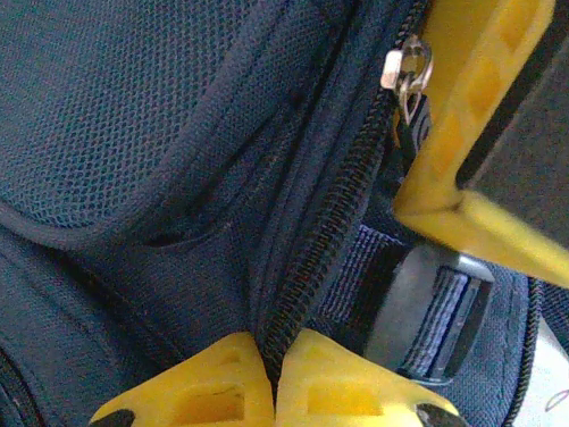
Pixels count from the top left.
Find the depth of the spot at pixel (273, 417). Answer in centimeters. 6.4 centimeters
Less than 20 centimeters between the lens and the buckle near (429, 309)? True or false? True
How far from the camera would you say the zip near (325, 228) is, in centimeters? 8.3 centimeters
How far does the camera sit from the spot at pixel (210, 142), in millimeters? 84 millimeters
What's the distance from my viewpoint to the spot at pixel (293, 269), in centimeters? 8.4 centimeters
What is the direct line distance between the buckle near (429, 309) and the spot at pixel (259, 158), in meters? 0.049 meters
